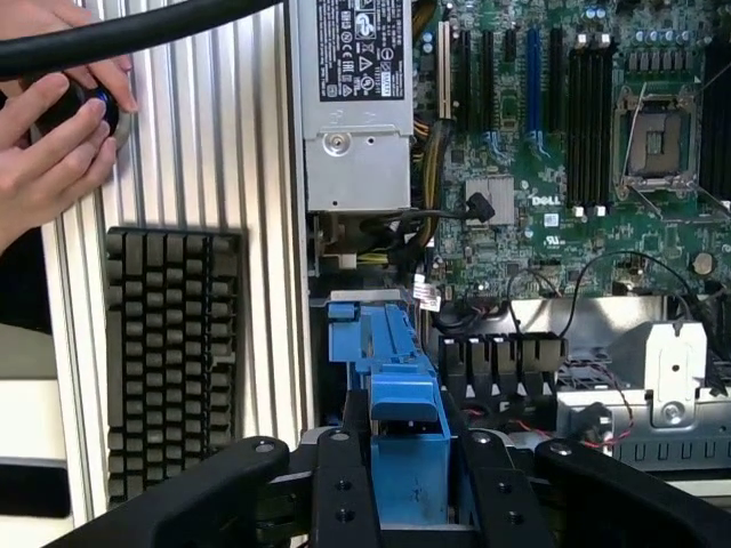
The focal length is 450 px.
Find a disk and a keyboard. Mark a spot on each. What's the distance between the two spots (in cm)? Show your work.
Disk: pixel (406, 428), depth: about 11.8 cm
Keyboard: pixel (173, 344), depth: about 42.5 cm
Difference in the image plane: about 19.5 cm
Depth difference = 42.5 - 11.8 = 30.7 cm
Total distance = sqrt(difference in the image plane^2 + depth difference^2) = sqrt(19.5^2 + 30.7^2) = 36.4 cm
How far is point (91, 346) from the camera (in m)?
0.45
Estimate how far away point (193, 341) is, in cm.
41.9
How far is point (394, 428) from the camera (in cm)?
11.8
